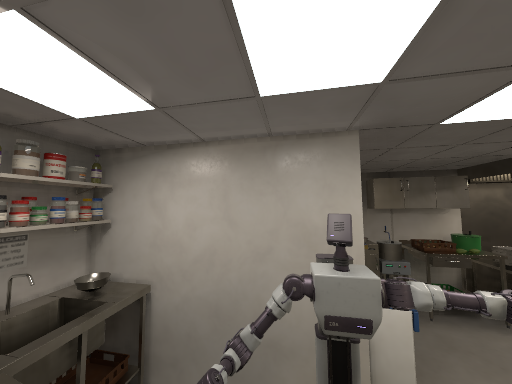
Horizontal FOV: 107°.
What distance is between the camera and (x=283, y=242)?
148.9 centimetres

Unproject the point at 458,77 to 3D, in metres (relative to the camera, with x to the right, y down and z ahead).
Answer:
(0.923, -0.522, 0.858)

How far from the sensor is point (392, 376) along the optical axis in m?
1.325

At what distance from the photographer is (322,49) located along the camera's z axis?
27.20 inches

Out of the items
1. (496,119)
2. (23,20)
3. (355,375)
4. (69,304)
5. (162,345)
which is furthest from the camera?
(162,345)

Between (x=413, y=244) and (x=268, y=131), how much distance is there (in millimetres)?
3049

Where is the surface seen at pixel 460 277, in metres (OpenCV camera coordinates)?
(3.300, 1.380, 3.039)

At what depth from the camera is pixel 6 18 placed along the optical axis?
56.8cm

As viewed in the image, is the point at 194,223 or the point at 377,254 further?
the point at 377,254

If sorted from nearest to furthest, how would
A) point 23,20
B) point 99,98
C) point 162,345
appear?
point 23,20 < point 99,98 < point 162,345

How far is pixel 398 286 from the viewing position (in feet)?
2.454

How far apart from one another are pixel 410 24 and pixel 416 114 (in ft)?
2.686

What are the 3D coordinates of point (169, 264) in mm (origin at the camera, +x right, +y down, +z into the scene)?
(-764, 641, 1664)

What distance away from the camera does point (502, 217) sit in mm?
2982

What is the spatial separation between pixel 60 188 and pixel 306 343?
2362 millimetres

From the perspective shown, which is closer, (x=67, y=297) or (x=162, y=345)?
(x=67, y=297)

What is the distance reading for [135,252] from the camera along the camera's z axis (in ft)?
5.699

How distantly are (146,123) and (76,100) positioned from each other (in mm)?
361

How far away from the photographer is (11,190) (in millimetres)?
1327

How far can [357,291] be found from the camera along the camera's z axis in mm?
754

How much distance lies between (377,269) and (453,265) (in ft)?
3.074

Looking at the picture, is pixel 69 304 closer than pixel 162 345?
Yes

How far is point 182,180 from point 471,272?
4531 millimetres
